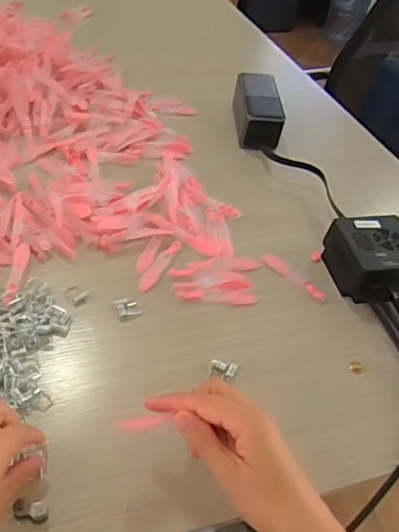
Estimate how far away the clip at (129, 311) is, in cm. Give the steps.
Endpoints: (117, 313), (139, 304)
Physical size ≈ 2.3 cm
Apparent size = √((139 - 117)² + (313 - 304)²) = 24 px
Focal length ≈ 480 px
Depth = focal length × physical size / apparent size = 480 × 2.3 / 24 = 46.0 cm
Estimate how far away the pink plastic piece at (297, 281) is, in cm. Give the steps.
Endpoints: (262, 255), (325, 298)
Physical size ≈ 7.9 cm
Apparent size = √((325 - 262)² + (298 - 255)²) = 76 px
Depth = focal length × physical size / apparent size = 480 × 7.9 / 76 = 49.9 cm
